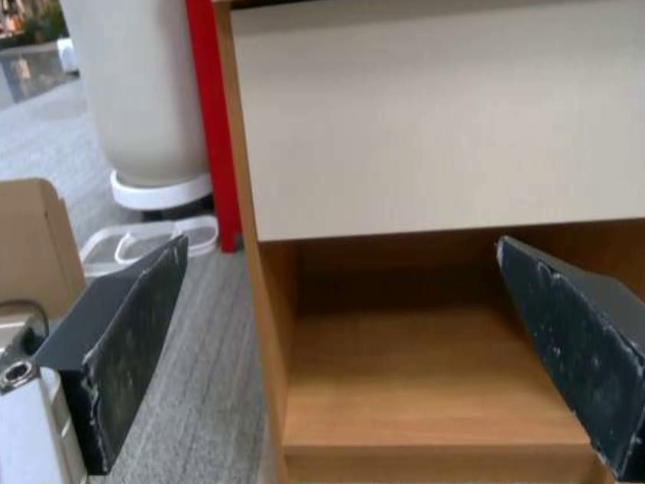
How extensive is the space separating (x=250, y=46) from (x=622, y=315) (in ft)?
0.829

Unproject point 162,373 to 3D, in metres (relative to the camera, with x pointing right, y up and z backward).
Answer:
(-0.274, -0.168, -0.628)

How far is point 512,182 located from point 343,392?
285 mm

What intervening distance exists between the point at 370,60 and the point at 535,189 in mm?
161

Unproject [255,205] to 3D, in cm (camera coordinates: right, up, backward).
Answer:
(-5.9, 2.4, -32.4)

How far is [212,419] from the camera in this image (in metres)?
0.557

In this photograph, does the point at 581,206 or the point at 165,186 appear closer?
the point at 581,206

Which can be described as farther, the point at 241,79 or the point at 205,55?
the point at 205,55

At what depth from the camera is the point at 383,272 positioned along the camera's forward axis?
2.212 ft

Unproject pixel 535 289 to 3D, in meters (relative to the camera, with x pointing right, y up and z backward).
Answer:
(0.058, -0.010, -0.105)

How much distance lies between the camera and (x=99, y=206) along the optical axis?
3.792 feet

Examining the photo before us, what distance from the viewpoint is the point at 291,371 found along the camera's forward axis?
515 mm

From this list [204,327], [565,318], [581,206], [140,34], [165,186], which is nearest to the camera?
[565,318]

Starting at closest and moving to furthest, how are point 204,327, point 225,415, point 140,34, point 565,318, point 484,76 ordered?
point 565,318
point 484,76
point 225,415
point 204,327
point 140,34

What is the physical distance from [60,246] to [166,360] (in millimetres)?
294

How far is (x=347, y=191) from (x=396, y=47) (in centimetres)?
9.2

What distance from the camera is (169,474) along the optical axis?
0.494 metres

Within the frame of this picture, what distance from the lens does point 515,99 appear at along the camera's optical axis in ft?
0.943

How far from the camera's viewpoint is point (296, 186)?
317 millimetres

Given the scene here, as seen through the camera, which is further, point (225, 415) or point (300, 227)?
point (225, 415)

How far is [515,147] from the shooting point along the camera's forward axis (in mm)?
302

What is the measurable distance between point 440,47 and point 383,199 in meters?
0.098

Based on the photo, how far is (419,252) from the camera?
0.674 metres
